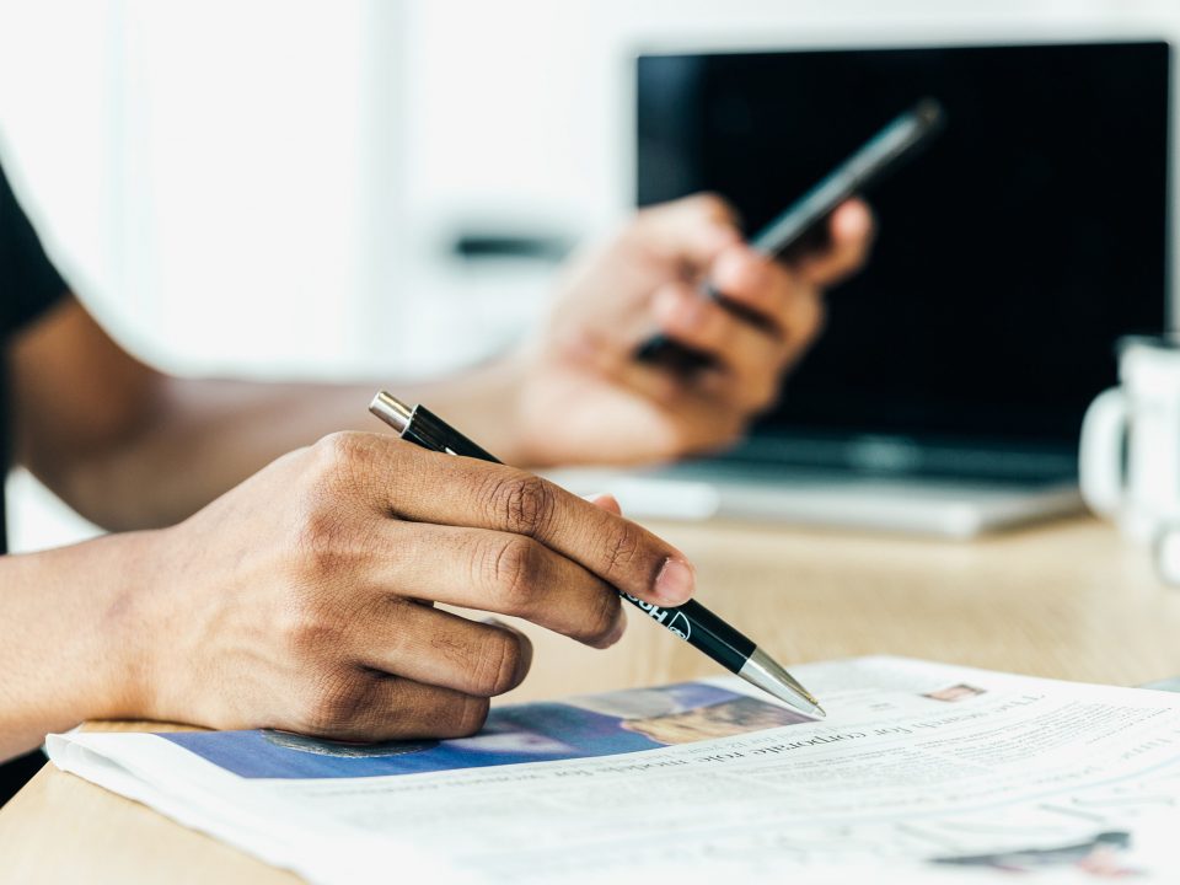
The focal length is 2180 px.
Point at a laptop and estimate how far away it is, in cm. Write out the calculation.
Location: (936, 278)
Edge pixels: (798, 519), (1049, 47)
Span in the image = √((1049 - 798)² + (519 - 47)²) = 535 px
True span ≈ 23.3 cm
Distance = focal length · true span / span in the image = 2180 · 23.3 / 535 = 94.9 cm
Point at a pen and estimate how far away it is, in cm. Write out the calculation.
Location: (671, 616)
Edge pixels: (376, 395), (822, 715)
Span in the image = √((822 - 376)² + (715 - 395)²) = 549 px
True span ≈ 13.1 cm
Distance = focal length · true span / span in the image = 2180 · 13.1 / 549 = 52.0 cm
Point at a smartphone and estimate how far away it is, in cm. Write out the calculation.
Location: (815, 213)
Edge pixels: (653, 363), (938, 102)
Span in the image = √((938 - 653)² + (363 - 102)²) = 386 px
True span ≈ 14.4 cm
Distance = focal length · true span / span in the image = 2180 · 14.4 / 386 = 81.3 cm
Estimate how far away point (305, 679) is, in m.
0.506
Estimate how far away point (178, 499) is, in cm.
89.1
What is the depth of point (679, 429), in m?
0.875
